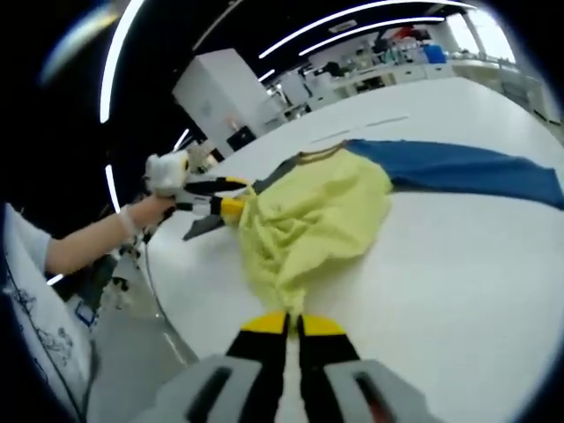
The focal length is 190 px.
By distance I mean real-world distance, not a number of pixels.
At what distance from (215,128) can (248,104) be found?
2.323 ft

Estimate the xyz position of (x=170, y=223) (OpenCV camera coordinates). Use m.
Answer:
(-0.775, -0.012, 1.025)

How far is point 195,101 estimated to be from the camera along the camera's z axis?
2.28 metres

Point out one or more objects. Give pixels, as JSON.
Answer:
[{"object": "blue template", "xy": [458, 166]}, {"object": "white printed sleeve", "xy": [22, 292]}]

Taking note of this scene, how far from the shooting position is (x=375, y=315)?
0.13 meters

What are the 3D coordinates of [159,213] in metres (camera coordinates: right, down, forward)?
(-0.248, -0.022, 0.288)

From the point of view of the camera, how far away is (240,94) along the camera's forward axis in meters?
2.21

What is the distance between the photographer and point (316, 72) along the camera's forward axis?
150.50 inches

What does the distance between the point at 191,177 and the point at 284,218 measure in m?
0.22

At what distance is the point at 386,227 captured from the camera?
6.92 inches

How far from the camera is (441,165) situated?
0.18 m

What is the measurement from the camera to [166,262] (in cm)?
56.1

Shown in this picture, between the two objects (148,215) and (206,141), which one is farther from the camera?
(206,141)

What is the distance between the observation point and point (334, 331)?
0.08m

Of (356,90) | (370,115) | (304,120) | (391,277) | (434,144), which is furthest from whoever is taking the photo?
(356,90)

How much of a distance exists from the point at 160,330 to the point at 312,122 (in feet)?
2.87

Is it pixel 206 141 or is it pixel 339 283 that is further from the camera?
pixel 206 141

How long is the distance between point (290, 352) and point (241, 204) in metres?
0.25
